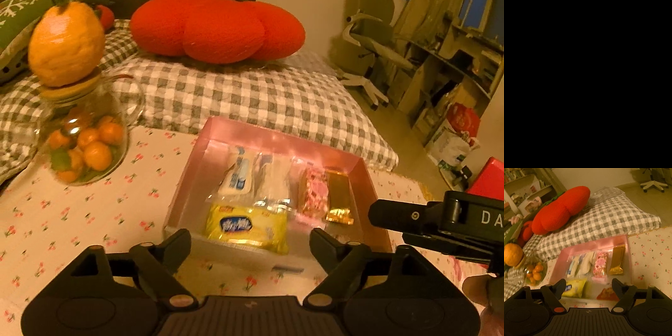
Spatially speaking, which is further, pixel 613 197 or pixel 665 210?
pixel 665 210

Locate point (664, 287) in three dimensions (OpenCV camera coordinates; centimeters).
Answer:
(18.1, 8.1, 17.7)

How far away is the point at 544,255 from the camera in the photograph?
0.446 m

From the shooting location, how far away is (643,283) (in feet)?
0.694

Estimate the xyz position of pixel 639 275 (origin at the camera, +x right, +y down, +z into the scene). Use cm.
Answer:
(13.2, 6.0, 23.2)

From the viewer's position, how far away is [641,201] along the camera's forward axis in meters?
1.131

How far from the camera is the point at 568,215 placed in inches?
16.00

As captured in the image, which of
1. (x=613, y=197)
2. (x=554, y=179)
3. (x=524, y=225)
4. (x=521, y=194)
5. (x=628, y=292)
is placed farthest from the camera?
(x=554, y=179)

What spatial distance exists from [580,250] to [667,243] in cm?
31.0

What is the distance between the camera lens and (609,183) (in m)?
1.667

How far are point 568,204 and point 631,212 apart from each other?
25.1 centimetres

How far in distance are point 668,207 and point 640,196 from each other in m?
0.553

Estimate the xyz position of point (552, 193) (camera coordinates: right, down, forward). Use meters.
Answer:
(-0.692, -1.137, 1.643)

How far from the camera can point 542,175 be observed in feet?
4.617

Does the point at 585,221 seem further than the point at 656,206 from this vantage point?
No

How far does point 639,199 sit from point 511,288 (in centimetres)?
169.5

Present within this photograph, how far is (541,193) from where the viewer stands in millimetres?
1290

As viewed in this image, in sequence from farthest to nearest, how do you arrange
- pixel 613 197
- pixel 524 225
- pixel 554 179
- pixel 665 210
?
pixel 554 179, pixel 665 210, pixel 524 225, pixel 613 197

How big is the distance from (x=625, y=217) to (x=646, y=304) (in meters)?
0.334

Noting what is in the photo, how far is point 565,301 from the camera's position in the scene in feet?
0.909

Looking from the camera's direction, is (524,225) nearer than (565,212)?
No

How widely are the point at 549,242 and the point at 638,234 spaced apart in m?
0.379

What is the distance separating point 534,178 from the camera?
152.3 cm
